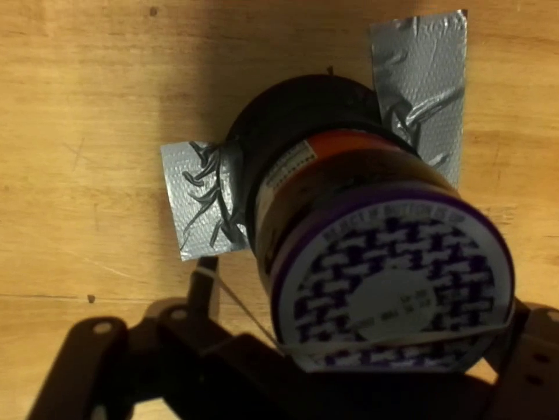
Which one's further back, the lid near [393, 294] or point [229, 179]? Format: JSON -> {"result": "point [229, 179]"}
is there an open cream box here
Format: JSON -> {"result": false}
